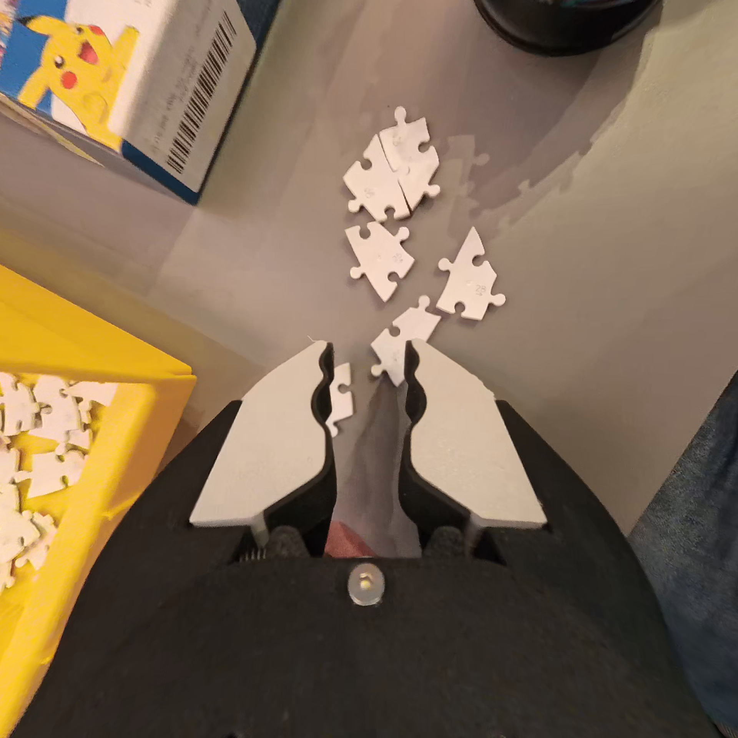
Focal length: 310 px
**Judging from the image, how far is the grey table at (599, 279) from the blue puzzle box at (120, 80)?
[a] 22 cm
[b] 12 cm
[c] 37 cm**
a

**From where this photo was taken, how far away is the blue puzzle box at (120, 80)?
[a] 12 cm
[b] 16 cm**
a

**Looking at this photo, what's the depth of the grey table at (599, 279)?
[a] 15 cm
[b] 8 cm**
a

